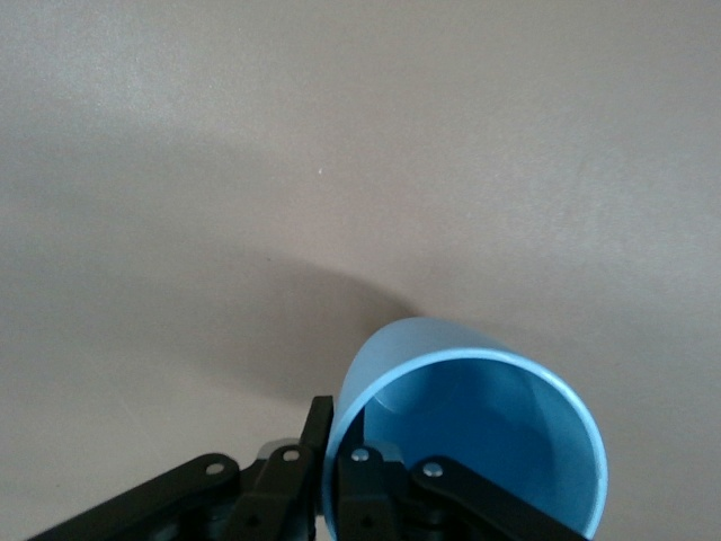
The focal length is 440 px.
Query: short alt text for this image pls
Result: Black gripper pinching a blue cup
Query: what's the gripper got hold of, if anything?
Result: A light blue cup, by its rim
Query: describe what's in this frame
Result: A black gripper has its fingers on either side of the wall of a light blue cup, over a plain greyish-beige surface with a soft shadow.
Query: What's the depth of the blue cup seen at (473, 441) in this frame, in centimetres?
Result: About 19.5 cm.
